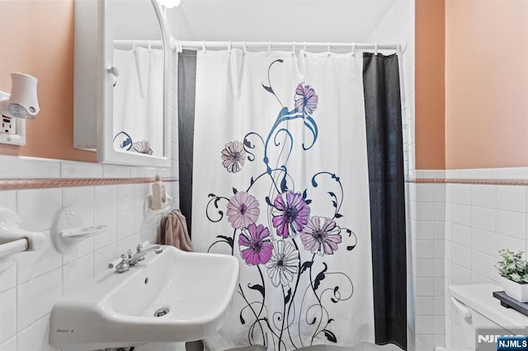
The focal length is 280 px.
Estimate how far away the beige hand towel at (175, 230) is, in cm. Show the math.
Opposite edges: (177, 209), (177, 248)
Actual size ≈ 22.0 cm
Size in pixels = 248 − 209 = 39 px
Distance = focal length × actual size ÷ size in pixels = 280 × 22.0 ÷ 39 = 157.9 cm
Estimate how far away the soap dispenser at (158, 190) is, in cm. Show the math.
Opposite edges: (159, 175), (158, 210)
Actual size ≈ 16.7 cm
Size in pixels = √((159 − 158)² + (210 − 175)²) = 35 px
Distance = focal length × actual size ÷ size in pixels = 280 × 16.7 ÷ 35 = 133.6 cm
